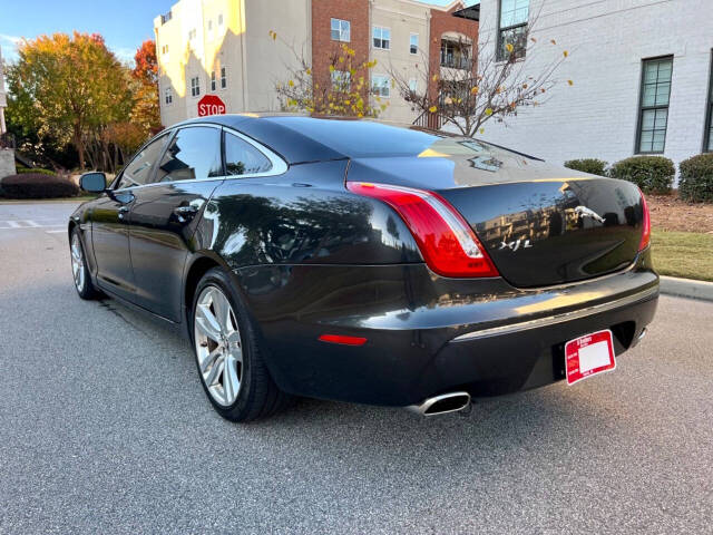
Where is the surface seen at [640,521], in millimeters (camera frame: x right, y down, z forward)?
(1013, 906, 1976)

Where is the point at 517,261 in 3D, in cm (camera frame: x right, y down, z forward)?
(62, -2, 213)

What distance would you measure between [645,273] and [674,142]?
1155 centimetres

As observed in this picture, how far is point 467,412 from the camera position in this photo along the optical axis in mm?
2180

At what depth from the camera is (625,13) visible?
13.0 metres

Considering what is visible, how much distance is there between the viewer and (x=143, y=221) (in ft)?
11.5

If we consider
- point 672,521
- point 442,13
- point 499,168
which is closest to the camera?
point 672,521

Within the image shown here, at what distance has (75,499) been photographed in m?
2.13

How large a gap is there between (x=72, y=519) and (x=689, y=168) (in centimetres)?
1178

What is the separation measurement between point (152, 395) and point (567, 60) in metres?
14.2

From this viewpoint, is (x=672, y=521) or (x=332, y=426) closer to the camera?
(x=672, y=521)

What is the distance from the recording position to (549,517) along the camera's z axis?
2.01 meters

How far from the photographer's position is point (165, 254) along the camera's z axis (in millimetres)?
3227

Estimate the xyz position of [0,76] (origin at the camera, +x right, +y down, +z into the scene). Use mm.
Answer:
(-20706, -11115, 32156)

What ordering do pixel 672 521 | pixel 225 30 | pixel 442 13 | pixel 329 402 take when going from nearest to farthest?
1. pixel 672 521
2. pixel 329 402
3. pixel 225 30
4. pixel 442 13

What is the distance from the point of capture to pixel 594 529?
1.93 meters

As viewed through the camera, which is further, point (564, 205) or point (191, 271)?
point (191, 271)

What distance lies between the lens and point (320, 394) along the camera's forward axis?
7.45 ft

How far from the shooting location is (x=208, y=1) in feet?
106

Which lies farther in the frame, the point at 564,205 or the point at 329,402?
the point at 329,402

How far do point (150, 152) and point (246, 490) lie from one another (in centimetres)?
274

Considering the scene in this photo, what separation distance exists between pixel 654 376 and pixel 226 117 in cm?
297

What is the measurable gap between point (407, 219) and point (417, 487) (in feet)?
3.52
